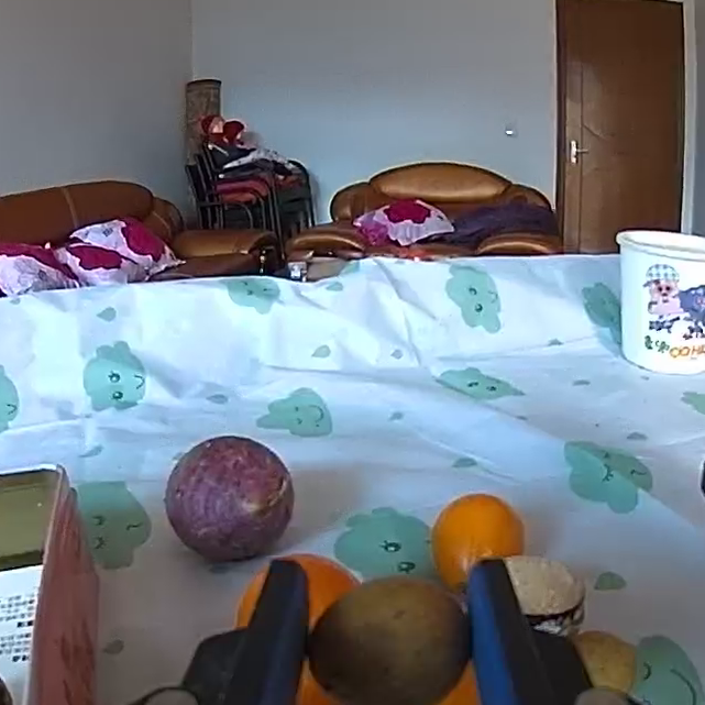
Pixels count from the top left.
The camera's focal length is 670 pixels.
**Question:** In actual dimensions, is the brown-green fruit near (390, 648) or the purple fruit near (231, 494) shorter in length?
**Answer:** The brown-green fruit.

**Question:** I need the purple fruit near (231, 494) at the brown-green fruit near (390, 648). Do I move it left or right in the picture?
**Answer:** Right.

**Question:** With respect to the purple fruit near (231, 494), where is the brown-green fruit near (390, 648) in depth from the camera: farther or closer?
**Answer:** Closer.

